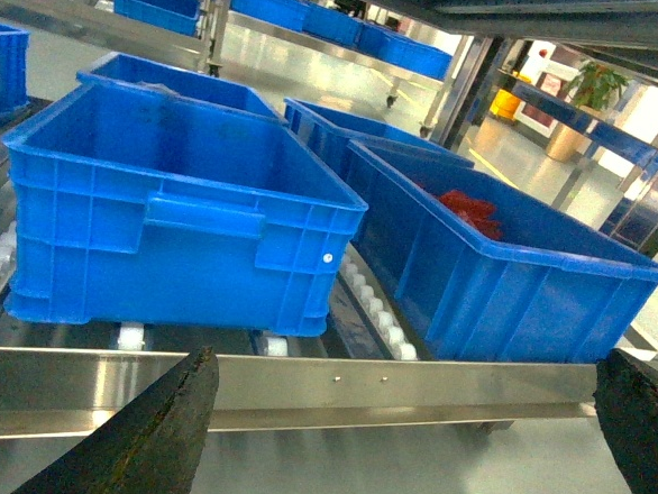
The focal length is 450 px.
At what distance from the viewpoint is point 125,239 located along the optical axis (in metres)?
0.404

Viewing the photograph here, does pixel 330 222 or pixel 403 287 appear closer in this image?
pixel 330 222

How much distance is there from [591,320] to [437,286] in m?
0.240

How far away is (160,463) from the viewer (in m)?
0.076

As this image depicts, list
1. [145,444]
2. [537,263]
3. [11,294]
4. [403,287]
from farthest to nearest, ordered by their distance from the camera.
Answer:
[403,287] → [537,263] → [11,294] → [145,444]

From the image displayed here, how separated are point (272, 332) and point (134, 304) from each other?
153mm

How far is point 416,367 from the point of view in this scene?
54.9cm

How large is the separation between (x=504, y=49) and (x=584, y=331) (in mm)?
792

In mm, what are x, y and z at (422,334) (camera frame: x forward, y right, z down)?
(581, 123, 114)

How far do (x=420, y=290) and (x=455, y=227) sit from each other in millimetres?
116

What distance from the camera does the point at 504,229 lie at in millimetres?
896

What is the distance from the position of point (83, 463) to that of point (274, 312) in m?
0.433

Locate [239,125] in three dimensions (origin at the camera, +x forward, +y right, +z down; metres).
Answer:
(0.805, -0.159, -0.218)

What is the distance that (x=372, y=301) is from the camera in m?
0.655

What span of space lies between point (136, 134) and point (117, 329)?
432 millimetres

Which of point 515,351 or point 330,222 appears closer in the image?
point 330,222

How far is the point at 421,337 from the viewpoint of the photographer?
1.902ft

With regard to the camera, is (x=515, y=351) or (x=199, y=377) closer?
(x=199, y=377)

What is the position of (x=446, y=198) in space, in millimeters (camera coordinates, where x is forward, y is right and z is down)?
(891, 234, -97)

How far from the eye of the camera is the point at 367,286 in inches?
27.14

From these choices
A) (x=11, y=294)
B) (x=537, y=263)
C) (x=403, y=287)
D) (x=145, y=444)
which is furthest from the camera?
(x=403, y=287)

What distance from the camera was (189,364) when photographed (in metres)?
0.093

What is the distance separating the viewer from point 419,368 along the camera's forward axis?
1.806ft
